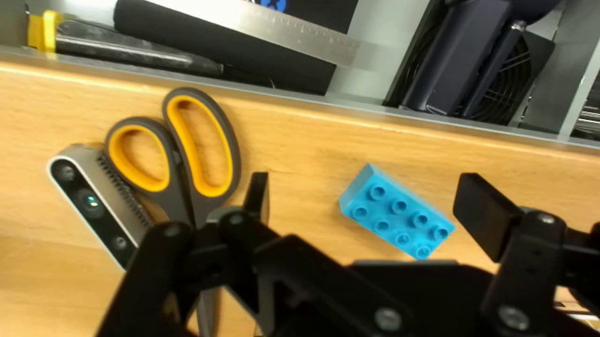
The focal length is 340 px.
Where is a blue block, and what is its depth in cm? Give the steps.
Position in the image: (395, 213)
Opposite edges: (350, 184), (439, 245)
Size in the image = sqrt((439 - 350)^2 + (245 - 184)^2) = 108 px
Real size ≈ 7.1 cm
Distance from the camera = focal length * real size / size in the image = 340 * 7.1 / 108 = 22.4 cm
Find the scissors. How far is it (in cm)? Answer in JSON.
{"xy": [206, 201], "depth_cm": 21.8}
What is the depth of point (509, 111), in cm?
34.6
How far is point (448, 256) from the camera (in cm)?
25.6
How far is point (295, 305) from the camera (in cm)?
8.8
